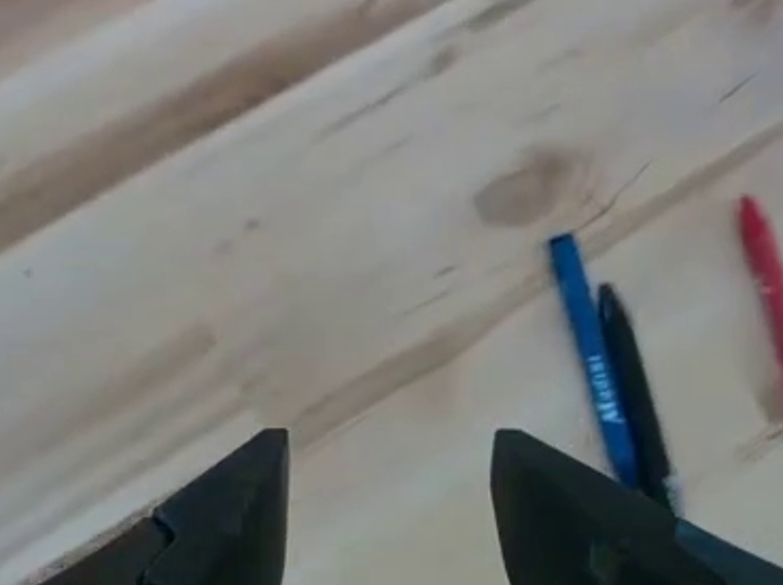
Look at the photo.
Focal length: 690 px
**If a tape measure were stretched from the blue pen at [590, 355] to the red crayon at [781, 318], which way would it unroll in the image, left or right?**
right

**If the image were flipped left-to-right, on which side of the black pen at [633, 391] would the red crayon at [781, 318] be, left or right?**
left

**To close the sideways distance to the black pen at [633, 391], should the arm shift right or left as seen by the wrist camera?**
right

